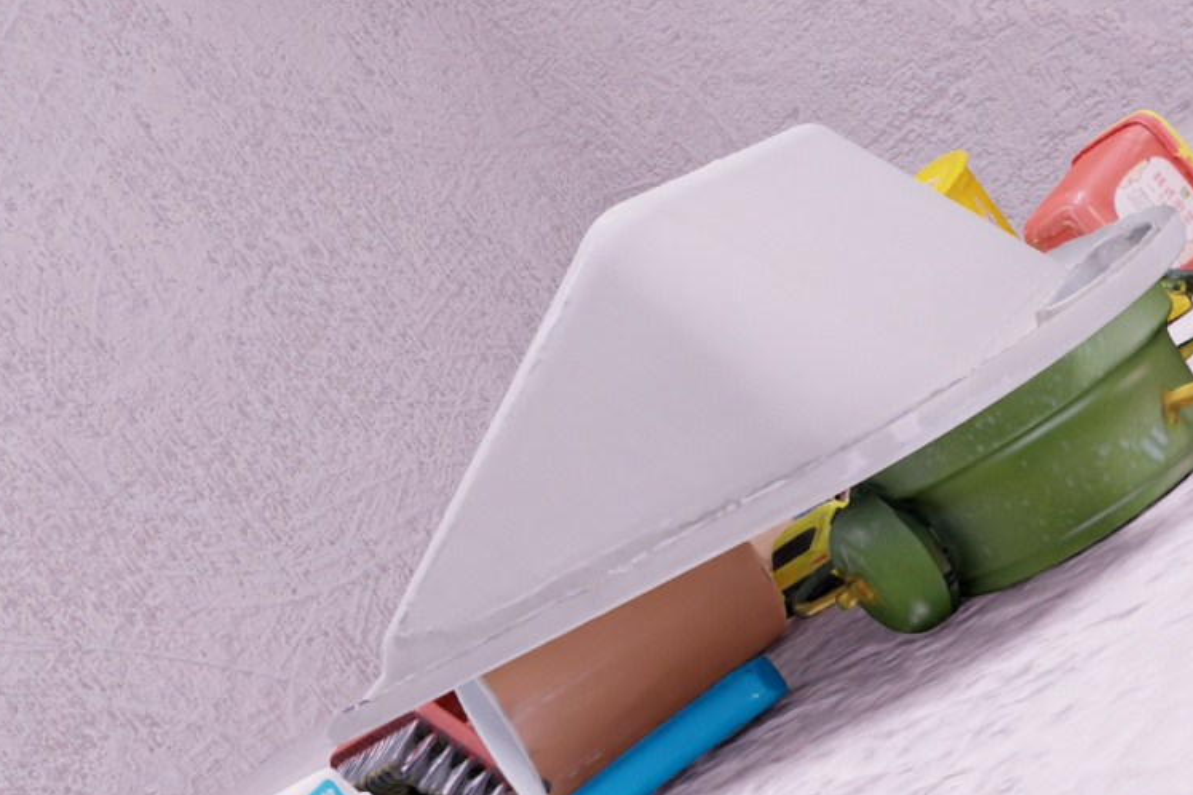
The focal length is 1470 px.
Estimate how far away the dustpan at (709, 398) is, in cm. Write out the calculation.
Edge pixels: (384, 636), (1185, 225)
True span ≈ 29.9 cm
Span in the image = √((1185 − 384)² + (636 − 225)²) = 900 px
Distance = focal length × true span ÷ span in the image = 1470 × 29.9 ÷ 900 = 48.8 cm
